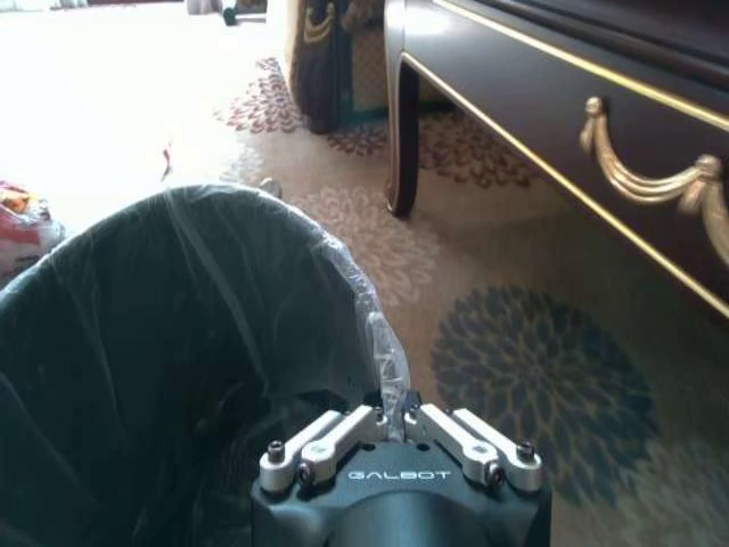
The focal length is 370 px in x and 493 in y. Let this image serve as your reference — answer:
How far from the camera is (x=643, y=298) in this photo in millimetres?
777

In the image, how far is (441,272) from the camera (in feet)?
2.70

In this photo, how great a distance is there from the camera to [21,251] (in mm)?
805

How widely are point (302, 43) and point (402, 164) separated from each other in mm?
544

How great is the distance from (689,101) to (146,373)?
427 mm

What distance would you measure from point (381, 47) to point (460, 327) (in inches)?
34.10

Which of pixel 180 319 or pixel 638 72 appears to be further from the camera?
pixel 638 72

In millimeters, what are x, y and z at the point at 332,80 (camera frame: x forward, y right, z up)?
(1239, -122, 507)

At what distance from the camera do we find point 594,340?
27.51 inches

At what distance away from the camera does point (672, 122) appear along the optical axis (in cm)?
30.6

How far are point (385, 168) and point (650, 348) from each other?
75.1 cm

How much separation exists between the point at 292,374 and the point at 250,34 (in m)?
2.43

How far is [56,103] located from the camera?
4.921ft

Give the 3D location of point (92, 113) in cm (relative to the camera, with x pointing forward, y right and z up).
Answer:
(143.1, -106.9, 49.3)

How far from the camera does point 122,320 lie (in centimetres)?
22.7

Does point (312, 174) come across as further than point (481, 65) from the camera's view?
Yes

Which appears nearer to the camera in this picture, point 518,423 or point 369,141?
point 518,423

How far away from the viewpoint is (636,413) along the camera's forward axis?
59.7 centimetres

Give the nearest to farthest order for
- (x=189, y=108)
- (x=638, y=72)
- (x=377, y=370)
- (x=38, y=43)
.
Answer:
(x=377, y=370) → (x=638, y=72) → (x=189, y=108) → (x=38, y=43)

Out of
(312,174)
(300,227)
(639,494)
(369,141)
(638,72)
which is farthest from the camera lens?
(369,141)

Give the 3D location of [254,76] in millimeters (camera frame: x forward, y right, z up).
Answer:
(1738, -535, 724)

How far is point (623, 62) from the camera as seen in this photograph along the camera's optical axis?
1.119 feet

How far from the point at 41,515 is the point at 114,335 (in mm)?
76
